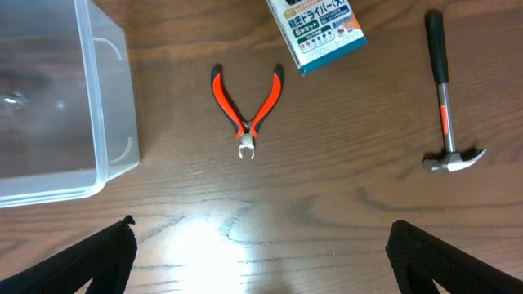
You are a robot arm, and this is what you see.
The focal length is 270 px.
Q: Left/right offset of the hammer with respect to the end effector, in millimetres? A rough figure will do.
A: right 220 mm
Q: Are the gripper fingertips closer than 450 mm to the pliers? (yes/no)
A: yes
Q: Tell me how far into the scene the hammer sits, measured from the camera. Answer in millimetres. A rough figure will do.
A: 300 mm
